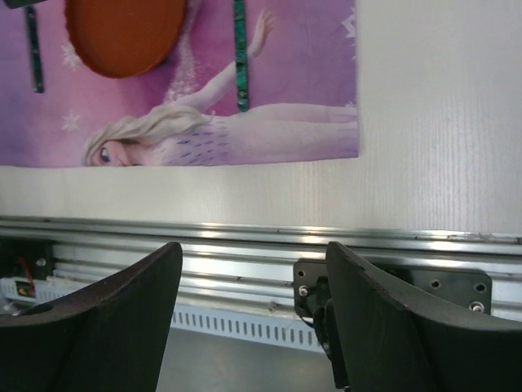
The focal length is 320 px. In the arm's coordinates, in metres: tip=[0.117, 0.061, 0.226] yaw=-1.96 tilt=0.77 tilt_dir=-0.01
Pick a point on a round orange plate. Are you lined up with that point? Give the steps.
Round orange plate: at (122, 38)
Going straight down, the gripper lands at: (322, 185)
Error right in the picture: about -0.256 m
Error up in the picture: about 0.176 m
Picture right, in the arm's axes = (cos(yaw), sin(yaw)) = (cos(-1.96), sin(-1.96)) = (-0.379, -0.925)
Picture up, in the arm's axes = (-sin(yaw), cos(yaw)) = (0.925, -0.379)
Move = error right * picture right + error up * picture up = -0.256 * (-0.379, -0.925) + 0.176 * (0.925, -0.379) = (0.260, 0.170) m
New position = tip + move = (0.117, 0.061) + (0.260, 0.170) = (0.377, 0.231) m
Length of the move = sqrt(0.260^2 + 0.170^2) = 0.311 m
Lined up (within 0.02 m)? 0.311 >= 0.02, so no
